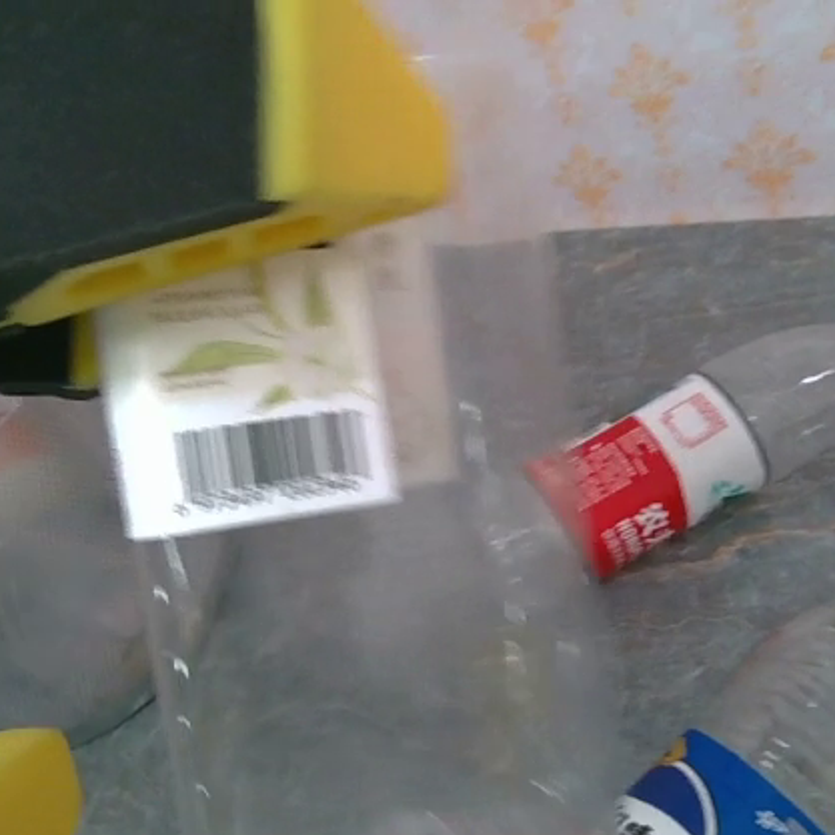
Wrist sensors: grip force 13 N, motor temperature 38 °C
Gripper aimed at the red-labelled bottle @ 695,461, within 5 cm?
No
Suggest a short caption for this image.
Gripper among clear plastic bottles
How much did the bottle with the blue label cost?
The photo doesn't show what it cost, so I can't tell.
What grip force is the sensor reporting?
13 N
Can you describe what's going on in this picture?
A yellow and black gripper is close to a clear plastic bottle whose pale label shows green leaves and a barcode. Other clear bottles lie on a grey, stone-like surface, including one with a red and white label and one with a blue label. Behind them is a pale surface with an orange floral pattern.
